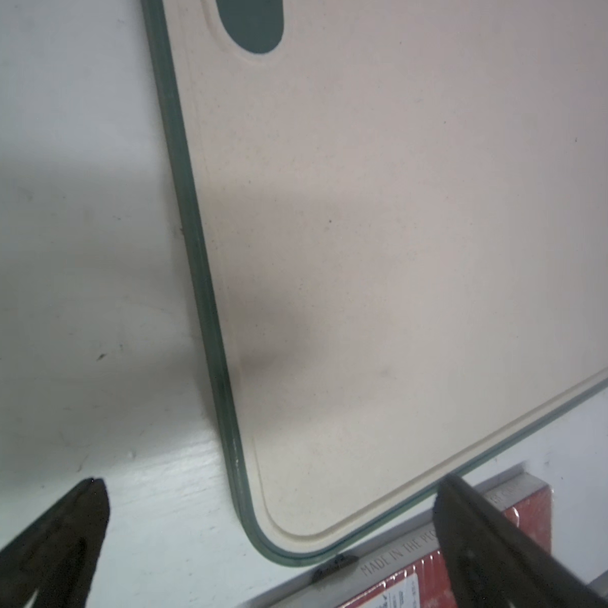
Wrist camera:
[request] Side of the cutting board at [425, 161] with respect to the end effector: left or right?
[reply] right
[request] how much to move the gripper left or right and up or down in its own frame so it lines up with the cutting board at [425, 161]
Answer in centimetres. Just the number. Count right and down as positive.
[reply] [7.3, -7.0]
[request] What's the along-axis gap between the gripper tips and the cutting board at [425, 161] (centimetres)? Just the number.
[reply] 11.3
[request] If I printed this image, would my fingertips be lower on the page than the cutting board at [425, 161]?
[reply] yes
